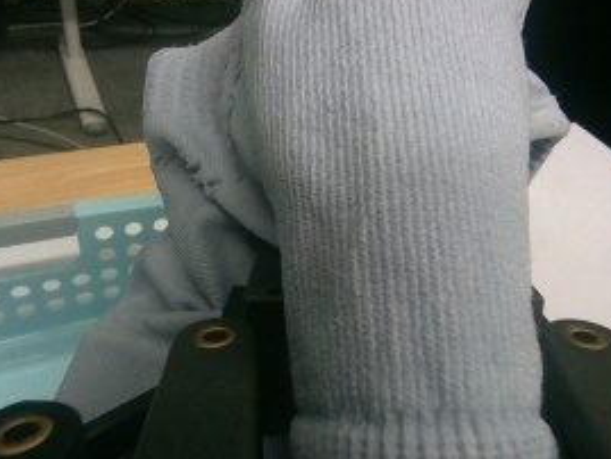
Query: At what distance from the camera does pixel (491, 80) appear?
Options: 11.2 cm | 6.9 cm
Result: 6.9 cm
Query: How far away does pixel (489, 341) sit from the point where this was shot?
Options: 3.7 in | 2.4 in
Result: 2.4 in
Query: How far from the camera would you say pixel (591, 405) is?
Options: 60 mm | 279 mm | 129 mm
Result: 60 mm
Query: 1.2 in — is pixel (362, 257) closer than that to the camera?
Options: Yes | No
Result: No
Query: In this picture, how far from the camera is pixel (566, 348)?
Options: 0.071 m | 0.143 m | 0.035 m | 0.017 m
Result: 0.071 m
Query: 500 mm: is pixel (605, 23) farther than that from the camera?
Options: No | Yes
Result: Yes
